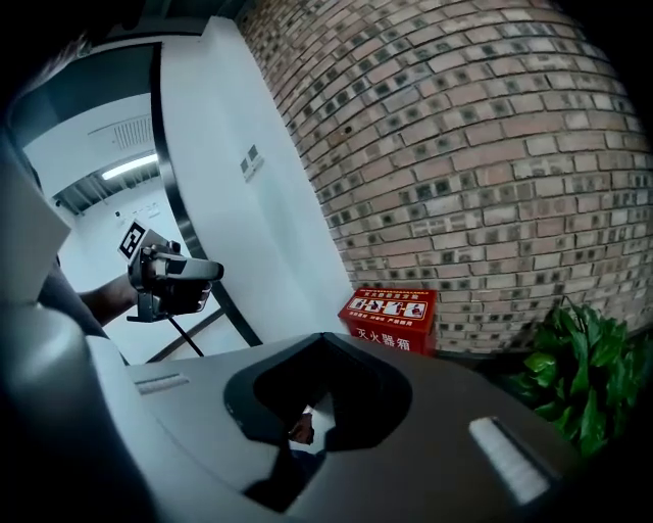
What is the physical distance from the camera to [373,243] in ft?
2.087

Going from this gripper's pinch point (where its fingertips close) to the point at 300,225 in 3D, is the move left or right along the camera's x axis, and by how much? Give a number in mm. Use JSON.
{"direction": "left", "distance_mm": 106}

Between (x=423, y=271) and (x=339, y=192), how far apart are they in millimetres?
475

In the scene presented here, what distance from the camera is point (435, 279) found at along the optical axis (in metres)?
0.537

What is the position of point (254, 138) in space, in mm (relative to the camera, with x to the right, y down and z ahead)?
(-296, -494, 502)

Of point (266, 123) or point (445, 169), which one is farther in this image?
point (266, 123)

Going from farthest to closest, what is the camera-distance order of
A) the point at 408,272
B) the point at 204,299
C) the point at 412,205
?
the point at 408,272 → the point at 412,205 → the point at 204,299

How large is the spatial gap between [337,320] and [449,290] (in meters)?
0.535

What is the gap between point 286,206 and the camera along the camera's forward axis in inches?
23.14

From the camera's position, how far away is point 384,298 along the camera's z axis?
61.1 centimetres

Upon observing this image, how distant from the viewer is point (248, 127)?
1.651ft

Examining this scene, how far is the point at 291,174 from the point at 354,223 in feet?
1.161

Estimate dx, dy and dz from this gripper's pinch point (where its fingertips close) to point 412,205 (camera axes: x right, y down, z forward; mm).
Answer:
(304, -235, 367)

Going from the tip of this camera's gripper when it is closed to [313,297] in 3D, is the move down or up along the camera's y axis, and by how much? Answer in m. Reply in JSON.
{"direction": "down", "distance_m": 0.149}

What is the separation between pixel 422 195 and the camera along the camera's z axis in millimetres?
439

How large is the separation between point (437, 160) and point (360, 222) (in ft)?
1.179

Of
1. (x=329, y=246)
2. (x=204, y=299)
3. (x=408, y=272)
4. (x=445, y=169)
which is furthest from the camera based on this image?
(x=329, y=246)

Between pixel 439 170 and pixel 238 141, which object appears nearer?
pixel 439 170

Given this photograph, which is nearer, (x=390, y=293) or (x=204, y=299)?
(x=204, y=299)

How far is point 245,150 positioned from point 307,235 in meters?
0.479

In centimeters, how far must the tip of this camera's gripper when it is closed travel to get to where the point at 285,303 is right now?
68.9

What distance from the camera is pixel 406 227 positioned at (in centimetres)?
52.2

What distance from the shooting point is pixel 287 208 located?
0.604 meters

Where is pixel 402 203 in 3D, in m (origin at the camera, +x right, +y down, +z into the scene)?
(0.267, -0.193, 0.492)

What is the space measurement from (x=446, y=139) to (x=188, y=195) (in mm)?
923

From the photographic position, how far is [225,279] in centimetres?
56.4

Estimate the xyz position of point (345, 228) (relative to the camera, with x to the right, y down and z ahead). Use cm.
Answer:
(8.5, -13.8, 68.5)
